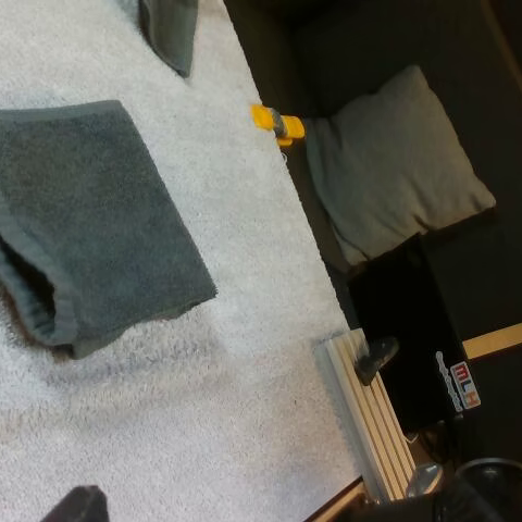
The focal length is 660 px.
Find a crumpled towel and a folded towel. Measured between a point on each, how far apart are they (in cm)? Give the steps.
Crumpled towel: pixel (166, 33), depth ≈ 56.6 cm
Folded towel: pixel (79, 218), depth ≈ 41.1 cm
Offset across the image ≈ 17.3 cm
Depth offset = 56.6 - 41.1 = 15.5 cm
Straight-line distance = √(offset across the image² + depth offset²) = √(17.3² + 15.5²) = 23.2 cm
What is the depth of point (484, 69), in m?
1.081
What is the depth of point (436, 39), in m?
1.110
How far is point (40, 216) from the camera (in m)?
0.390
